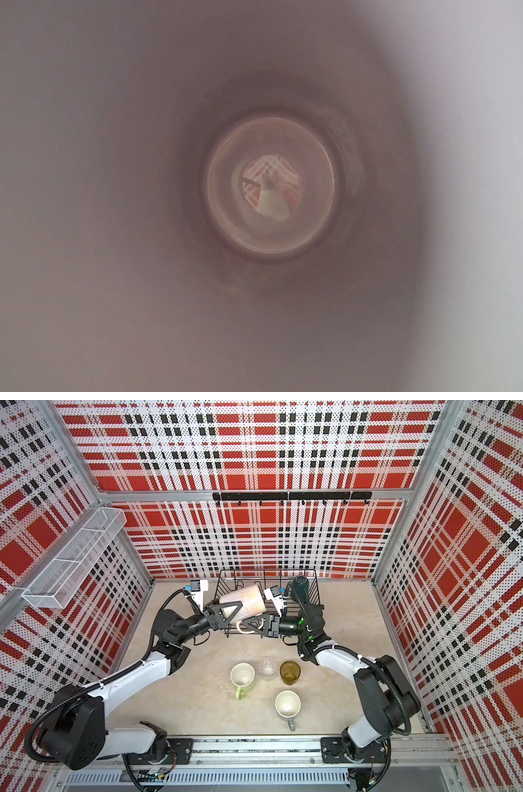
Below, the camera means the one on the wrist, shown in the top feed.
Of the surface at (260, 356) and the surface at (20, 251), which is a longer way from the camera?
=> the surface at (260, 356)
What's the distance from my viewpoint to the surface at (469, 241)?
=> 4.2cm
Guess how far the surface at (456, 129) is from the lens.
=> 4.3cm
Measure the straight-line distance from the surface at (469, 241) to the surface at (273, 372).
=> 5.8cm
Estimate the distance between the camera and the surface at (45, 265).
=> 4.4cm
